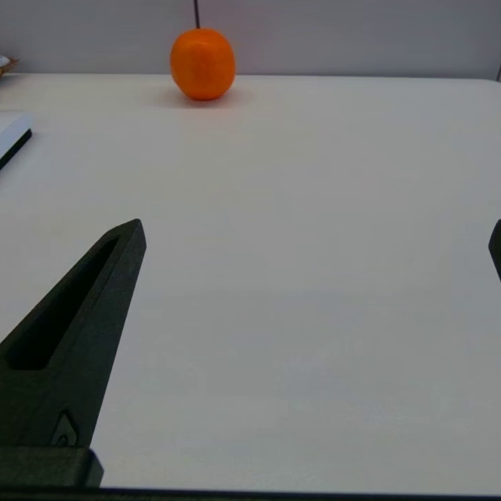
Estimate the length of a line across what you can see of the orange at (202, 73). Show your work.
Real size ≈ 8.2 cm
Endpoints: (202, 28), (202, 99)
Size in the image = 99 − 28 = 71 px
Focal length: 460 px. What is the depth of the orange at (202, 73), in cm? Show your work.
Distance = focal length × real size / size in the image = 460 × 8.2 / 71 = 53.1 cm
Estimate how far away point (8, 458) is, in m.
0.063
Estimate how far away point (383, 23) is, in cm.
58.7
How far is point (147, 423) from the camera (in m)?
0.235
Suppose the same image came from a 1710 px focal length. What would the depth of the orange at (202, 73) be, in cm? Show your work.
Distance = focal length × real size / size in the image = 1710 × 8.2 / 71 = 197.5 cm
